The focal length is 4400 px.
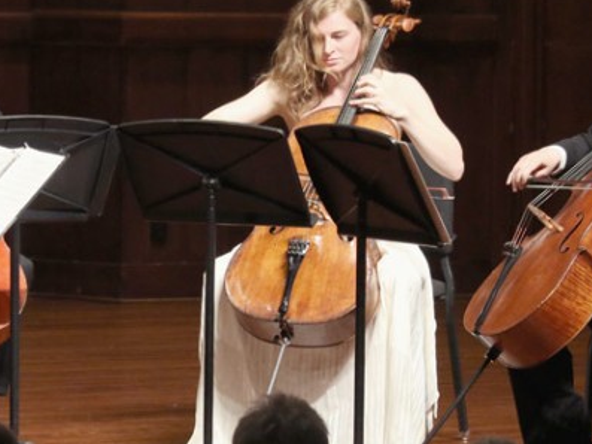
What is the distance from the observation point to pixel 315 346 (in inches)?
449

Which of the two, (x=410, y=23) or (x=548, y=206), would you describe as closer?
(x=410, y=23)

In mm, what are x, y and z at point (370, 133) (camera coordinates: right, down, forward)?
(167, -198, 9864)

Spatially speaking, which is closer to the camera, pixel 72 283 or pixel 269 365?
pixel 269 365

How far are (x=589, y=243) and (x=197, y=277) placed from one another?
26.2ft

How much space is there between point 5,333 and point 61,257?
696 cm

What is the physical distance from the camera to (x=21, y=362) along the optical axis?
49.8 feet

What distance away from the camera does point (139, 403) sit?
44.7 feet

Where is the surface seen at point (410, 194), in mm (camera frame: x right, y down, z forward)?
(259, -62, 9967)

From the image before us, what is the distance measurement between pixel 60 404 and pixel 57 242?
5055 millimetres

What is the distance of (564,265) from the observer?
10.5 meters

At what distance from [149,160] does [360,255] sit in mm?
781

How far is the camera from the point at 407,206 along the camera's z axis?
395 inches

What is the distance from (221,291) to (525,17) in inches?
272

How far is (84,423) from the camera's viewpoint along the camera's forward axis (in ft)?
42.4

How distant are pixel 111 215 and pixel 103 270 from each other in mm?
270

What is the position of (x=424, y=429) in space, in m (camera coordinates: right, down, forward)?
(0.34, 0.55, 11.74)

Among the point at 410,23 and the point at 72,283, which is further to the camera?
the point at 72,283

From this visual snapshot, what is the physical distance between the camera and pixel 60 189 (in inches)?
422

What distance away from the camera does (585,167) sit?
36.1ft

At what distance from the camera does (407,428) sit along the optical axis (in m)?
11.6
